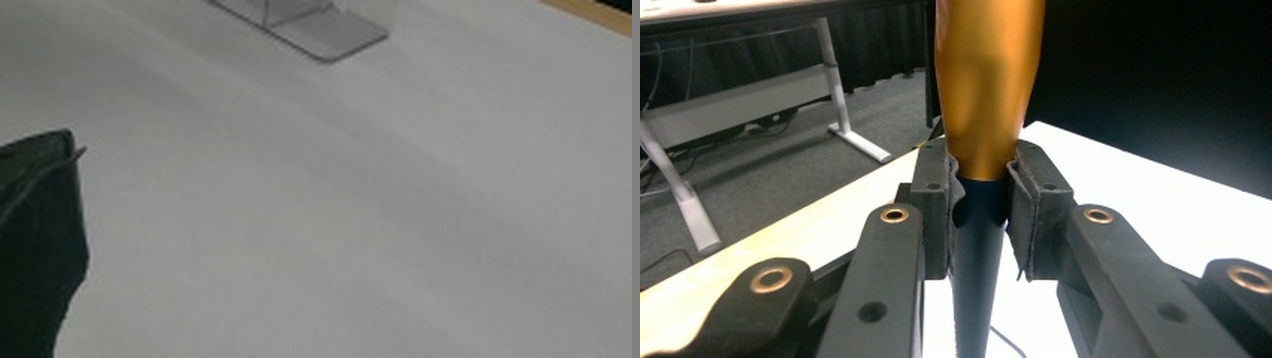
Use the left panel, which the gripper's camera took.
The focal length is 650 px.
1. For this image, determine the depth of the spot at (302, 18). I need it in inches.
12.2 inches.
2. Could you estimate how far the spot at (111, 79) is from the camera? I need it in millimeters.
277 millimeters.
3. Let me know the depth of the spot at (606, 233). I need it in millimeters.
248 millimeters.
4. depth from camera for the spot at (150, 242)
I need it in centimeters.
20.9 centimeters.
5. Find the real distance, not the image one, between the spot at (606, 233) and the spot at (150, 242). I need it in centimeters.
16.7 centimeters.
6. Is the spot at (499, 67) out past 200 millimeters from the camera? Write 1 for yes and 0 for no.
1
